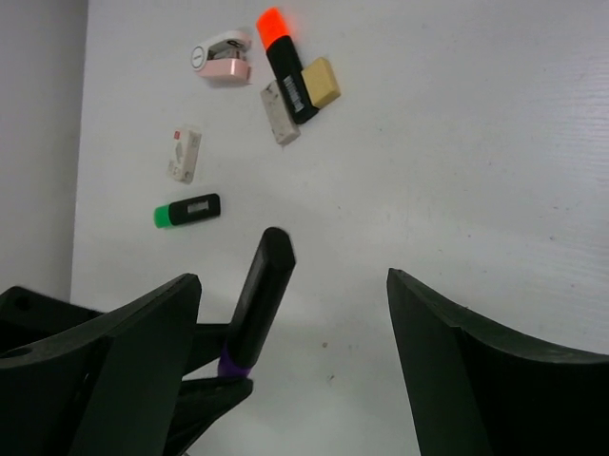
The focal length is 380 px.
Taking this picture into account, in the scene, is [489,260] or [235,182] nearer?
[489,260]

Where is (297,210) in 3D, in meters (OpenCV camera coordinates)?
(-0.008, -0.018, 0.329)

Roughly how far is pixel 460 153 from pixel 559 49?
75 millimetres

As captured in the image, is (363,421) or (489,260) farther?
(363,421)

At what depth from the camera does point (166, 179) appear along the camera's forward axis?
45.4 centimetres

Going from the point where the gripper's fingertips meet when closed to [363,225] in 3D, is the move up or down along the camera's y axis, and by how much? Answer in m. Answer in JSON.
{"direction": "up", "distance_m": 0.023}

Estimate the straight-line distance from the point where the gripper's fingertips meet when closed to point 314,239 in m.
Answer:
0.169

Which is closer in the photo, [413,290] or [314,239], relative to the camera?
[413,290]

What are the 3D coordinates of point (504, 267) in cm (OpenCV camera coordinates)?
(12.1, 2.2, 22.8)

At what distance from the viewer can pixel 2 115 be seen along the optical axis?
57.5 centimetres

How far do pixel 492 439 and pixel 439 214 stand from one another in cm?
19.8

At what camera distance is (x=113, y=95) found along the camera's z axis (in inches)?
21.03

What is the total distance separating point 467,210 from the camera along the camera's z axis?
0.790ft

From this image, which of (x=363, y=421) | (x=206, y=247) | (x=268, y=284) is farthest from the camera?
(x=206, y=247)

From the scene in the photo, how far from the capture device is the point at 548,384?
0.164ft

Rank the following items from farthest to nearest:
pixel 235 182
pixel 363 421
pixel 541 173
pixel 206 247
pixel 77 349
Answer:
pixel 206 247 > pixel 235 182 > pixel 363 421 > pixel 541 173 > pixel 77 349

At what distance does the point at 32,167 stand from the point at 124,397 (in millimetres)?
686

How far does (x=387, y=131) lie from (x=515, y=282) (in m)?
0.133

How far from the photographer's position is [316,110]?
30.6 cm

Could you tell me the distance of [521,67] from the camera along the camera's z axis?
219 millimetres

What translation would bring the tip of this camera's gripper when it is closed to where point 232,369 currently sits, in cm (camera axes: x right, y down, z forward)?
(-3.1, 4.9, 3.7)

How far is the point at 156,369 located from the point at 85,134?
61.9 cm

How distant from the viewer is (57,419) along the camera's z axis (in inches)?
2.54

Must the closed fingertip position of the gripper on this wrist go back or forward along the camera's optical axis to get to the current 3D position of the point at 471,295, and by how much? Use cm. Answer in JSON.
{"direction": "forward", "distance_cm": 9.1}

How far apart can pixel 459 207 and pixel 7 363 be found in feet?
0.782

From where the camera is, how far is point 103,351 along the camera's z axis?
0.257 feet

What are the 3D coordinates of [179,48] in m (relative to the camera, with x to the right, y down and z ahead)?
(-0.147, -0.211, 0.431)
